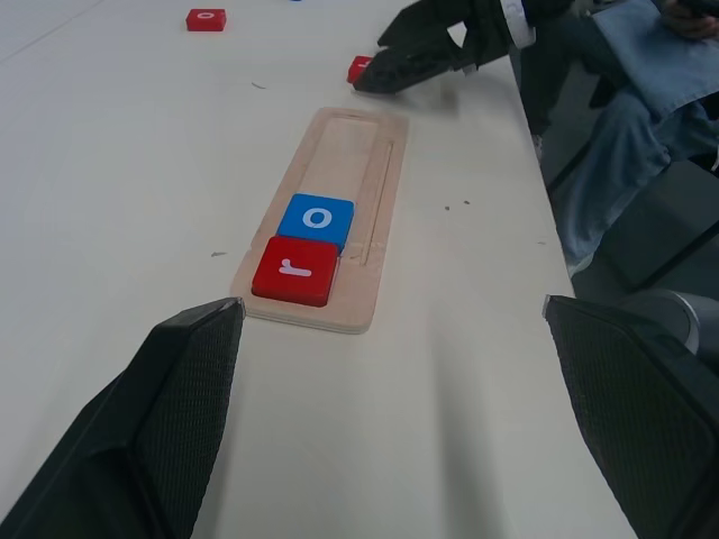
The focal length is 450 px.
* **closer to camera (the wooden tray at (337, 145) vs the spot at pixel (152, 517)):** The spot at pixel (152, 517).
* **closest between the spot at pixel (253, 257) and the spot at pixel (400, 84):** The spot at pixel (253, 257).
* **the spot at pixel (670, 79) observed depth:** 88.5 cm.
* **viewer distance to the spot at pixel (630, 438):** 7.5 cm.
